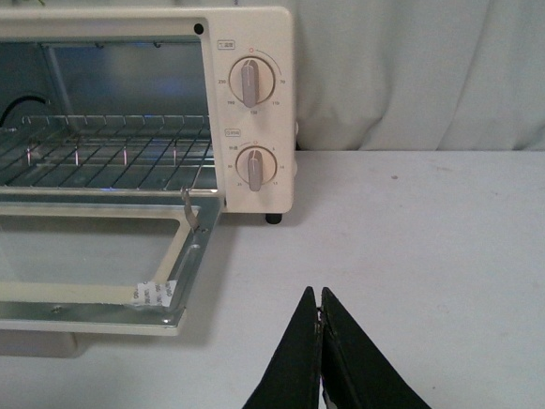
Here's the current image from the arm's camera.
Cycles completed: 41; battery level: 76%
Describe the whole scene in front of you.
On the left, a cream-white toaster oven stands on a white surface with its door hanging open, showing a wire rack inside and two dials on its front. A pale curtain hangs behind it, and the right side of the surface is empty. Your dark, pointed gripper fingers reach in from the bottom.

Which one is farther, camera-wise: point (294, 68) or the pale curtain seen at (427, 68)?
the pale curtain seen at (427, 68)

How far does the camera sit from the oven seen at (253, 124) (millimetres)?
312 mm

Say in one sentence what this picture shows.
A white toaster oven with its door open sits on a white surface in front of a pale curtain, with the dark gripper reaching in from the bottom.

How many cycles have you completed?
41 cycles

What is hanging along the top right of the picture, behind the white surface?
A pale curtain

